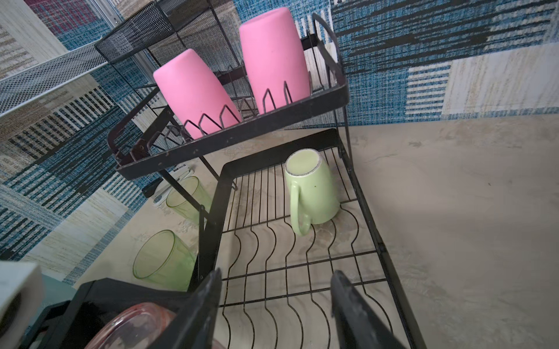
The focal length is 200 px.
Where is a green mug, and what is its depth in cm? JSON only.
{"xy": [315, 204], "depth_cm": 31.2}
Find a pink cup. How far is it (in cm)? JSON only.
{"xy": [195, 93], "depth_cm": 24.2}
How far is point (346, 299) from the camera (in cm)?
7.5
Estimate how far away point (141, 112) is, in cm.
70.1
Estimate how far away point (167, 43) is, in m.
0.60
